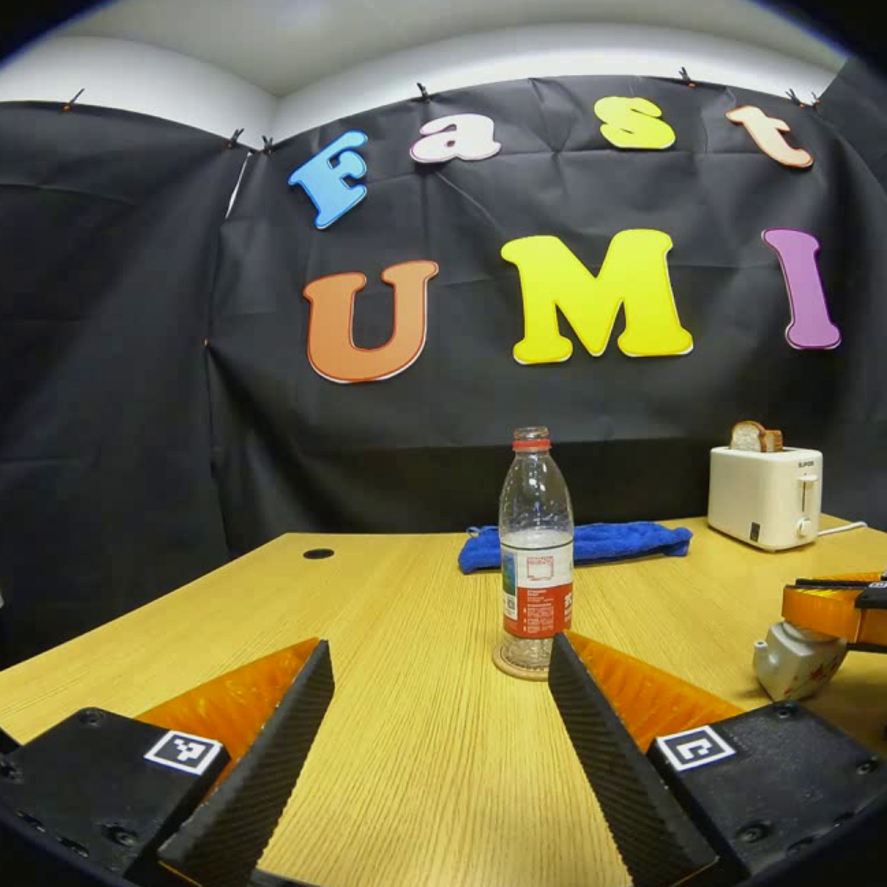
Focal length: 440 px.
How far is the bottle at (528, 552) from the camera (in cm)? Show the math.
Actual span ≈ 5.2 cm
Endpoints: (501, 552), (572, 554)
Apparent span = √((572 - 501)² + (554 - 552)²) = 71 px
Depth = focal length · actual span / apparent span = 440 · 5.2 / 71 = 32.2 cm
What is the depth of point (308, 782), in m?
0.181
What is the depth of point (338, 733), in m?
0.235
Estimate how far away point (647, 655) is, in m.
0.306
